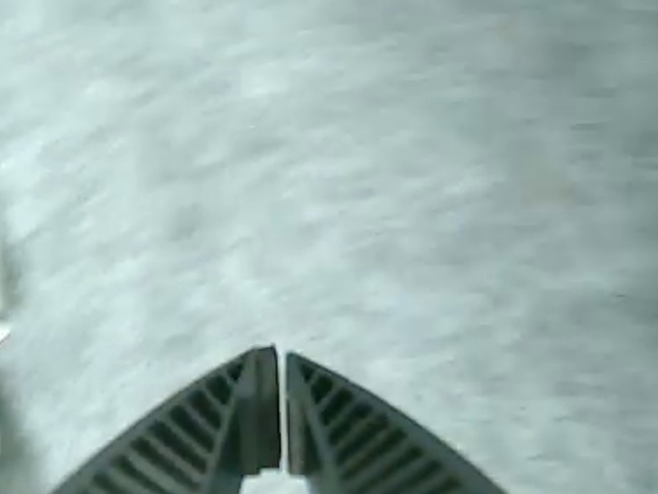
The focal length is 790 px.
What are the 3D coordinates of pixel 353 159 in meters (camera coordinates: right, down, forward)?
(0.008, -0.028, 0.255)

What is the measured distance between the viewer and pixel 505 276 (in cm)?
25.5

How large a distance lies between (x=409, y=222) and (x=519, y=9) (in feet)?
0.244

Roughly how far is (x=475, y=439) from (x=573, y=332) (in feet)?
0.156

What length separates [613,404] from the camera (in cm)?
25.6

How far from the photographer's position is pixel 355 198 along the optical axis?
0.842 ft

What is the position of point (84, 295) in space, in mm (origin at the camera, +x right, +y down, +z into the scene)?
(-83, 17, 268)

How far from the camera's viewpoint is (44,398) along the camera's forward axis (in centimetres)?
27.4

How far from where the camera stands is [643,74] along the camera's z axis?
24.4 centimetres

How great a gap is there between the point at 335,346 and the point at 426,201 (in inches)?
2.23

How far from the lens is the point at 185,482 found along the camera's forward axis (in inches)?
3.94

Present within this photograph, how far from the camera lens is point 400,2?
248 mm

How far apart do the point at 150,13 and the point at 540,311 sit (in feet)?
0.522

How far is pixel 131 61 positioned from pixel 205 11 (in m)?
0.029

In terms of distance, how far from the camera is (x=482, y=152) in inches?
9.89

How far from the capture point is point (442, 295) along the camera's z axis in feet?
0.845

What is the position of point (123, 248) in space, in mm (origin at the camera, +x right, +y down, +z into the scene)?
(-69, 1, 265)

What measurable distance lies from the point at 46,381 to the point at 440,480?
0.680 feet
